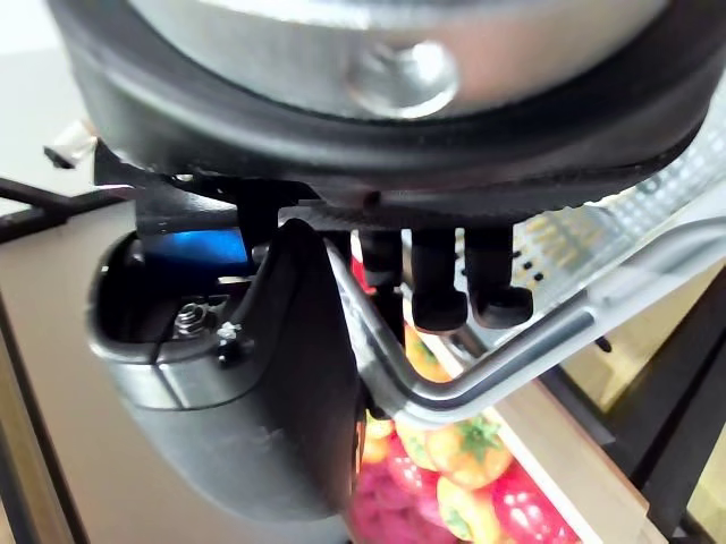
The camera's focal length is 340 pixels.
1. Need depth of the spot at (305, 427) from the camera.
The camera sees the spot at (305, 427) at a depth of 65 mm.
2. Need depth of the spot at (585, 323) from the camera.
The camera sees the spot at (585, 323) at a depth of 101 mm.
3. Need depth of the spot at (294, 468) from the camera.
The camera sees the spot at (294, 468) at a depth of 67 mm.
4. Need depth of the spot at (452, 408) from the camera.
The camera sees the spot at (452, 408) at a depth of 118 mm.
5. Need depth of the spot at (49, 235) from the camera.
The camera sees the spot at (49, 235) at a depth of 718 mm.
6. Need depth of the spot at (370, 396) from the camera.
The camera sees the spot at (370, 396) at a depth of 115 mm.
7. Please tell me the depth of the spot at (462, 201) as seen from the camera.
From where the picture was taken, the spot at (462, 201) is about 68 mm away.
